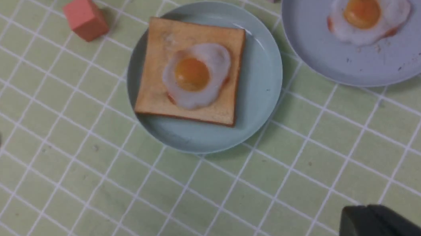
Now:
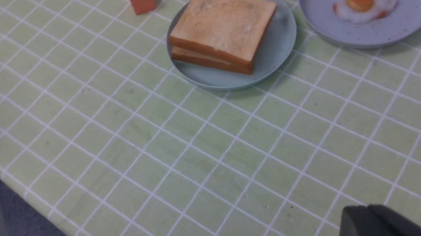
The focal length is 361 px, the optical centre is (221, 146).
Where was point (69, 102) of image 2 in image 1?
[31, 164]
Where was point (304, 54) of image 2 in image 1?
[294, 94]
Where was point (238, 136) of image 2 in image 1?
[223, 206]
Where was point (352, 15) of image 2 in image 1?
[352, 36]
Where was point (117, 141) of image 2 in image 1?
[90, 213]
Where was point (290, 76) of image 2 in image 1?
[278, 125]
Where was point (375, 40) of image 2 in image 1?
[384, 72]
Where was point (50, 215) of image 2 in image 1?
out of view
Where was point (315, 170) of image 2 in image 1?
out of view
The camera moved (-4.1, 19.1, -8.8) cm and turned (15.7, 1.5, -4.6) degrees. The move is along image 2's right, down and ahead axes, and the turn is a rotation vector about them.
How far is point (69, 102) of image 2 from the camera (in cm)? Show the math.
In image 1: (31, 164)
Lens distortion: small
Without the rotation = (31, 164) rotated by (-15.7, -1.5, 4.6) degrees = (4, 251)
Disparity in y = 251 - 102 = 149 px
Pixels from centre = 251 - 146 = 105 px
Depth = (focal length * move down - pixels from centre * move ahead) / disparity = (361 * 19.1 - 105 * (-8.8)) / 149 = (6895.1 - (-924)) / 149 = 7819.1 / 149 = 52.5 cm
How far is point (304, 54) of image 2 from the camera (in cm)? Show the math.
In image 1: (294, 94)
Lens distortion: small
Without the rotation = (294, 94) rotated by (-15.7, -1.5, 4.6) degrees = (284, 199)
Disparity in y = 199 - 54 = 145 px
Pixels from centre = 199 - 146 = 53 px
Depth = (focal length * move down - pixels from centre * move ahead) / disparity = (361 * 19.1 - 53 * (-8.8)) / 145 = (6895.1 - (-466.4)) / 145 = 7361.5 / 145 = 50.8 cm
